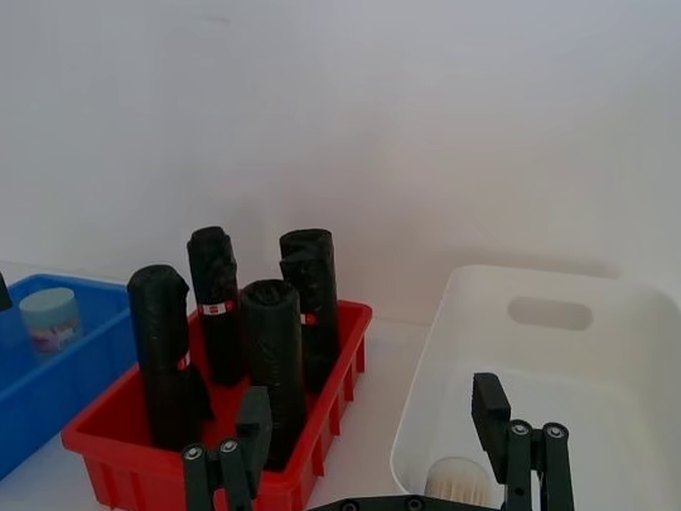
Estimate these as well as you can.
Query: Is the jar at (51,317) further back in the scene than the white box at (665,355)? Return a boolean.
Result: true
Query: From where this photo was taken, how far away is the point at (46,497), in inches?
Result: 16 in
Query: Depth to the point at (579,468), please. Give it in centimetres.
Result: 40 cm
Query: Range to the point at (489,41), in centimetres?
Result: 46 cm
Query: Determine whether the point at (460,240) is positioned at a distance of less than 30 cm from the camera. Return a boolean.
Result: false
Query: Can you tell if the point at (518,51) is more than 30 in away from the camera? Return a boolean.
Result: false
